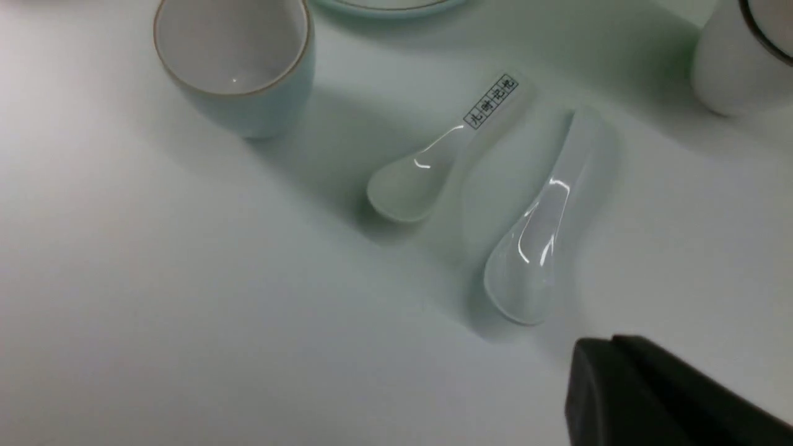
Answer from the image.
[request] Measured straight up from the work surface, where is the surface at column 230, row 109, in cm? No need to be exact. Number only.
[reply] 6
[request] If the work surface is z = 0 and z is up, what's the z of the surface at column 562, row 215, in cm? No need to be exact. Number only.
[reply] 0
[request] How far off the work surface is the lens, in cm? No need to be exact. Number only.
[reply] 31
